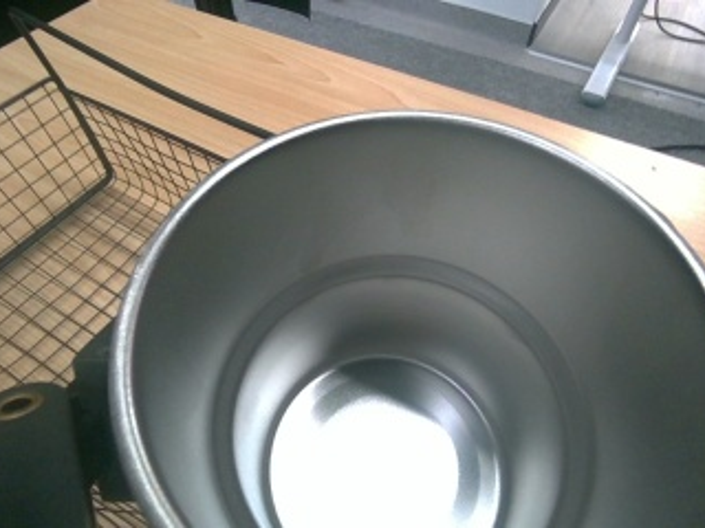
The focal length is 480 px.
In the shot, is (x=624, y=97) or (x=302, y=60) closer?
(x=302, y=60)

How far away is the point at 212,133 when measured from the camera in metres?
0.36

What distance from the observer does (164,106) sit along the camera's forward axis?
38.4cm

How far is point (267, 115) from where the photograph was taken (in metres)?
0.38

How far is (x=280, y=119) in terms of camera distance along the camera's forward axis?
0.38 m

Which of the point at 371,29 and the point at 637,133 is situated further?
the point at 371,29

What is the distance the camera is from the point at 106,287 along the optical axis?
0.28m

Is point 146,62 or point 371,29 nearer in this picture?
point 146,62

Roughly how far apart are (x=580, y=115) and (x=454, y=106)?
4.229 ft

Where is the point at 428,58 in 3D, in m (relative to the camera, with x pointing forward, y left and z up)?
(1.662, -0.265, 0.717)

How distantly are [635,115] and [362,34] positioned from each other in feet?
3.17

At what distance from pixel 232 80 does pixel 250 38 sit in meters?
0.07

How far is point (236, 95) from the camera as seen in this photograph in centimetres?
39.6

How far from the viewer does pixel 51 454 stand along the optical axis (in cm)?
5.5

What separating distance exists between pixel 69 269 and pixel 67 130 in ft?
0.47

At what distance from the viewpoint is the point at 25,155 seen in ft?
1.16

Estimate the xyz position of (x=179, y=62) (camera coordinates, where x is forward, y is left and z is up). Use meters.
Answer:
(0.427, 0.154, 0.180)
